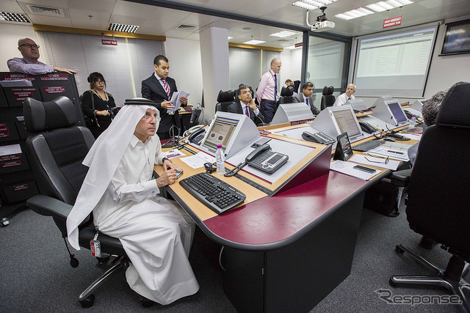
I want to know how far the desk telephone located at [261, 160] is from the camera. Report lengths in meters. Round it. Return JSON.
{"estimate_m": 1.60}
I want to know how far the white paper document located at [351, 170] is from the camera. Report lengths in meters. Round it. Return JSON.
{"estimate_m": 1.66}
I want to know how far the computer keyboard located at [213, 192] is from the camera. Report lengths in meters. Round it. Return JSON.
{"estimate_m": 1.33}
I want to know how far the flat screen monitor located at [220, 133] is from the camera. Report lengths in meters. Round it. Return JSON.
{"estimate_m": 1.98}
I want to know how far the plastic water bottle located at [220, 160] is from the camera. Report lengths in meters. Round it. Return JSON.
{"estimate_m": 1.58}
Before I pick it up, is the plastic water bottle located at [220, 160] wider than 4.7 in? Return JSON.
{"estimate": false}
